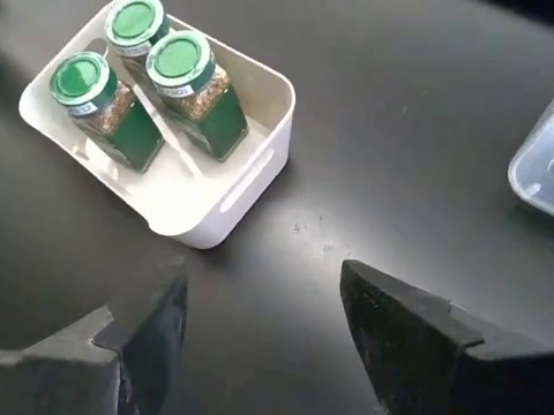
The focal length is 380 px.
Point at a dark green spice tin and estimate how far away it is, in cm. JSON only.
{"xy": [106, 111], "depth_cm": 27.1}
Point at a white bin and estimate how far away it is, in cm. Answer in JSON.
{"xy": [194, 194], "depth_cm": 33.6}
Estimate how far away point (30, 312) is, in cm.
34.0
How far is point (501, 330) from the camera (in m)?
0.064
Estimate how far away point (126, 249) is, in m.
0.339
